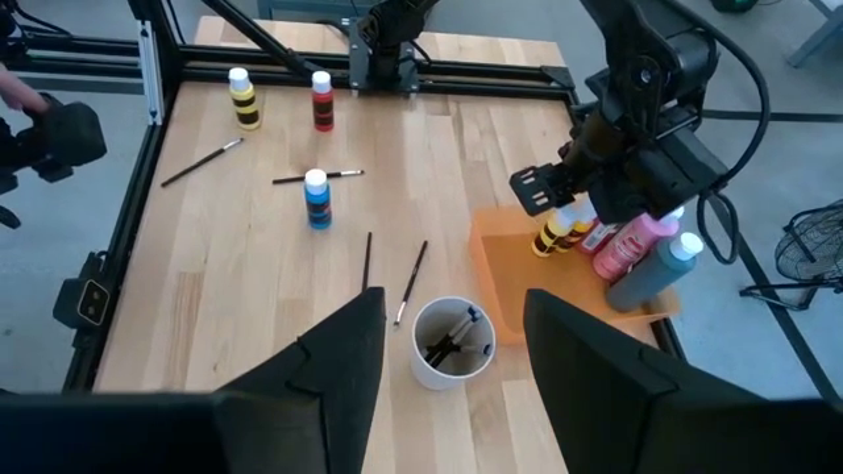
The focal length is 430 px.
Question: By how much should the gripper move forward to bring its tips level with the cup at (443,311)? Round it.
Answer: 12 in

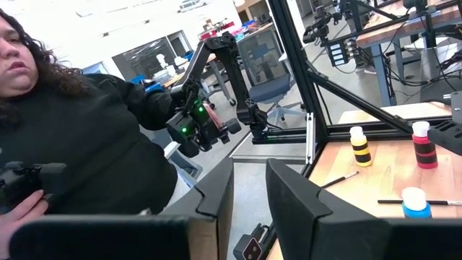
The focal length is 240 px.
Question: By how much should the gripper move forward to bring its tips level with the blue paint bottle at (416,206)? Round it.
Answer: 7 in

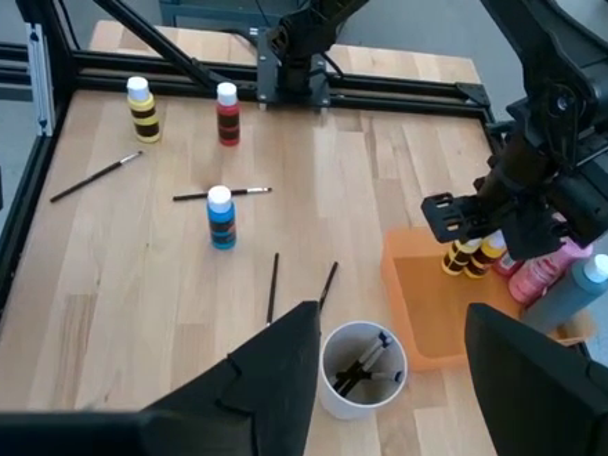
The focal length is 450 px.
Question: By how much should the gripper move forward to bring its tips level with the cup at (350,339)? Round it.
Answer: 12 in

